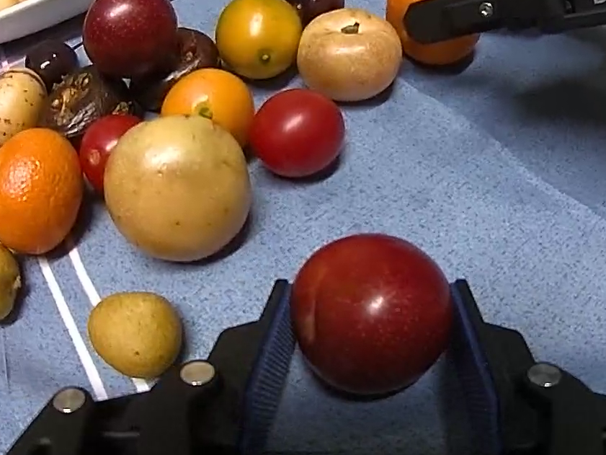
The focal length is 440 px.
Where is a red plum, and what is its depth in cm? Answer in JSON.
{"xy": [373, 313], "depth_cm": 9.5}
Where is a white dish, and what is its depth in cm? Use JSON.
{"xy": [9, 23], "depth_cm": 17.3}
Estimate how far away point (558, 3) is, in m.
0.114
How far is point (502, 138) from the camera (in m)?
0.173
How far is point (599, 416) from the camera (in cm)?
6.0
